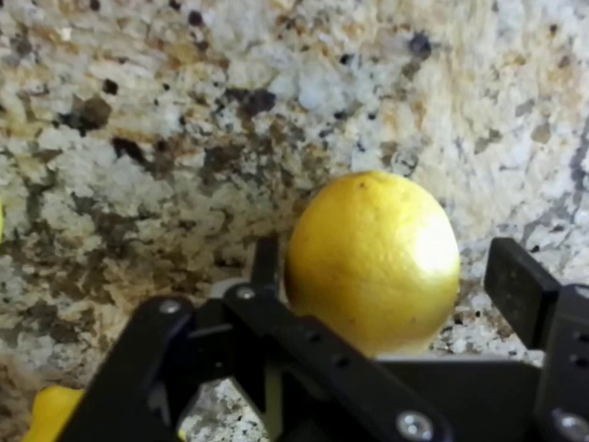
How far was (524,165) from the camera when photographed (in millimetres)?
172

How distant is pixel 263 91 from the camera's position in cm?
15.5

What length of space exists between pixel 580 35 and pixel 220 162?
0.14 m

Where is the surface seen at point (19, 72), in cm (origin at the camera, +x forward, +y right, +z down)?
(14.8, -8.9, -4.8)

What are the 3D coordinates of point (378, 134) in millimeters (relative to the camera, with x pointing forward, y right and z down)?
(163, 31, -31)

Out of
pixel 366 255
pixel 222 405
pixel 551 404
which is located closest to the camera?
pixel 551 404

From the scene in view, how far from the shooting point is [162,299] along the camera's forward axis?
111 mm

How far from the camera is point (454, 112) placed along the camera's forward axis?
0.534ft

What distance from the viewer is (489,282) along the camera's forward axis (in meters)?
0.16

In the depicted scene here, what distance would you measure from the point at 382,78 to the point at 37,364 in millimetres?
176

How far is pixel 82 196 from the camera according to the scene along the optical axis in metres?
0.16

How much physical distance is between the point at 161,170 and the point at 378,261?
0.09 metres

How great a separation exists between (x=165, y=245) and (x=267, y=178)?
0.153 feet

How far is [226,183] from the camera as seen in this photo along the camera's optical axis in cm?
16.6

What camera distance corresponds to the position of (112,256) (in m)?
0.17

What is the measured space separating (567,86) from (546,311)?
0.287 ft

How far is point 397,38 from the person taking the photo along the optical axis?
153 millimetres

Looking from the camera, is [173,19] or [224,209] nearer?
[173,19]

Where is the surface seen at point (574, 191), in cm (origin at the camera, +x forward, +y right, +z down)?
(17.7, 11.2, -1.2)

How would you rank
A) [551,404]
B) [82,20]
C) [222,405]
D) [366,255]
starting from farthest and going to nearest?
[222,405] → [82,20] → [366,255] → [551,404]

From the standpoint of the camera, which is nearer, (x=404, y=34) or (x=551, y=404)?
(x=551, y=404)
